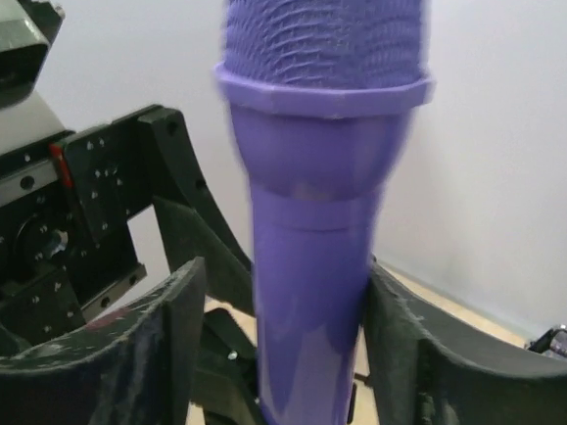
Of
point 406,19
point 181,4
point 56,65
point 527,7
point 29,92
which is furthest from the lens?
point 181,4

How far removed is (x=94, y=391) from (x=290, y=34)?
0.246 ft

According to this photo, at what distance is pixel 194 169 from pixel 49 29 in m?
0.085

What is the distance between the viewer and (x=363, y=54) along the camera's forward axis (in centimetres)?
8.6

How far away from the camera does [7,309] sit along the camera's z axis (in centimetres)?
17.3

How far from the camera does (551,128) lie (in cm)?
49.8

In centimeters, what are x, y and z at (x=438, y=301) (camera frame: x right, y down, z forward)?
(25.4, 14.5, 68.7)

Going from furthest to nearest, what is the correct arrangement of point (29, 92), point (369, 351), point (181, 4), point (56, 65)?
point (181, 4) > point (56, 65) > point (29, 92) > point (369, 351)

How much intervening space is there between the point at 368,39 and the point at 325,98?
0.048 ft

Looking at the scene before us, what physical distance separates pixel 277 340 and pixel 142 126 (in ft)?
0.416

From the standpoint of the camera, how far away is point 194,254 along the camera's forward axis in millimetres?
226

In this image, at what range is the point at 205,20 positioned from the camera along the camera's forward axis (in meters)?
0.684

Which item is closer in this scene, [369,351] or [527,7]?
[369,351]

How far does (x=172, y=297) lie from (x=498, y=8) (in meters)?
0.566

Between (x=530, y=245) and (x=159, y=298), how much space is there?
0.594 meters

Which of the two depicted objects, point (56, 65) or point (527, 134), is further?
point (56, 65)

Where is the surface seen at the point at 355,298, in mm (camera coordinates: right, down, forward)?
(21, 25, 123)

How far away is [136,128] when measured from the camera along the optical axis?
0.673 feet

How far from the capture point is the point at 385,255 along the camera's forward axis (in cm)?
84.1

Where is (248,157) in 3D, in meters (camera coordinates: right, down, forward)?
(-0.008, -0.013, 0.103)

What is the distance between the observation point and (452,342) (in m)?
0.079

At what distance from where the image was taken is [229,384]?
170 millimetres
